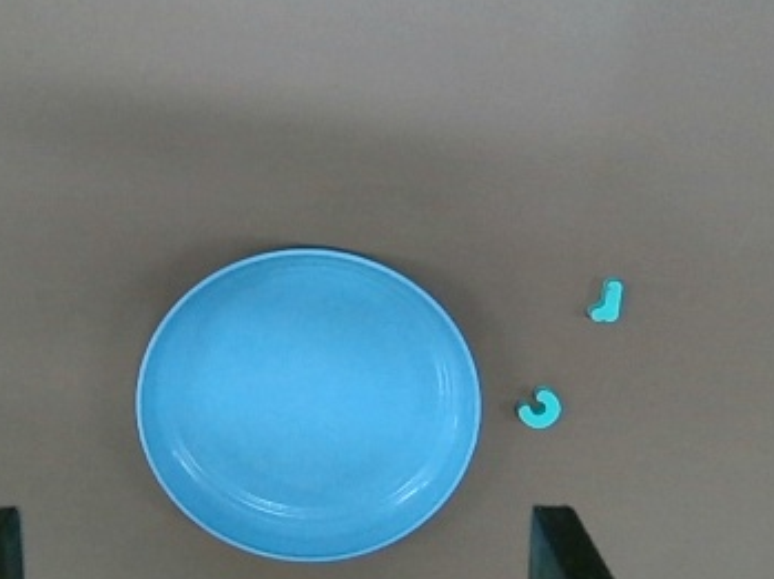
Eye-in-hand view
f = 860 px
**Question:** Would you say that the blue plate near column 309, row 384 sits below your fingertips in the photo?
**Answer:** no

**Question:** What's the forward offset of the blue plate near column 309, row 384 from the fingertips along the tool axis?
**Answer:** ~34.2 centimetres

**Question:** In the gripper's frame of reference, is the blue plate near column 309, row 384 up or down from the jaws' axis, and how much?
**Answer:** 7.8 centimetres down

